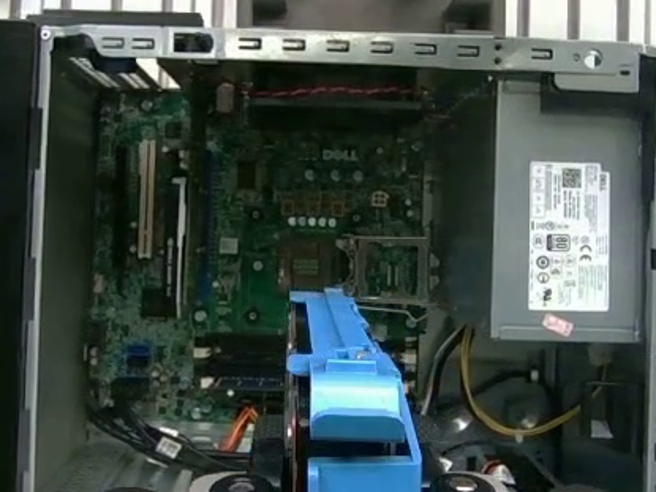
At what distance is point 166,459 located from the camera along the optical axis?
1.339ft

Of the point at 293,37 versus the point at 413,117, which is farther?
the point at 413,117

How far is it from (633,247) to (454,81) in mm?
129

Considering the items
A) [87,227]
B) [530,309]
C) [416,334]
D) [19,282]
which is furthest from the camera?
[416,334]

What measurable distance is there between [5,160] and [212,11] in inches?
9.25

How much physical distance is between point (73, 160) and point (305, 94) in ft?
0.583

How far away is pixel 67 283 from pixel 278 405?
0.168 m

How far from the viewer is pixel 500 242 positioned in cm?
33.3

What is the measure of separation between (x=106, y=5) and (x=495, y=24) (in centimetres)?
30.4

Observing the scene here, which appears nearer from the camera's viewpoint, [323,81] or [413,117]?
[323,81]

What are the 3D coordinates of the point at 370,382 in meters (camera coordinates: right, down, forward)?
(0.009, 0.028, 0.134)

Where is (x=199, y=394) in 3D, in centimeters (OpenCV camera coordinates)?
(-9.4, 10.8, 46.4)

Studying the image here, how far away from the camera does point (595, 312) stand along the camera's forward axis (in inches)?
13.25

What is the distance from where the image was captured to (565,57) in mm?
317

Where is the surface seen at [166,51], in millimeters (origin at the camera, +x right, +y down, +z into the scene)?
(-80, -97, 304)

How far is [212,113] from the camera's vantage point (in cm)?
45.7

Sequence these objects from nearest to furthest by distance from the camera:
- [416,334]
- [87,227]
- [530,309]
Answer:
1. [530,309]
2. [87,227]
3. [416,334]

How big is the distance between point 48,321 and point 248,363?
6.16 inches

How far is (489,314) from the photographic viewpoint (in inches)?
13.23

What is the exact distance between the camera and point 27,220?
30.5 centimetres

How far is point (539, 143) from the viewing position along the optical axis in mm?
332

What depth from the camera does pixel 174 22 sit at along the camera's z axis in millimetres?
334

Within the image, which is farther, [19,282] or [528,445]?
[528,445]
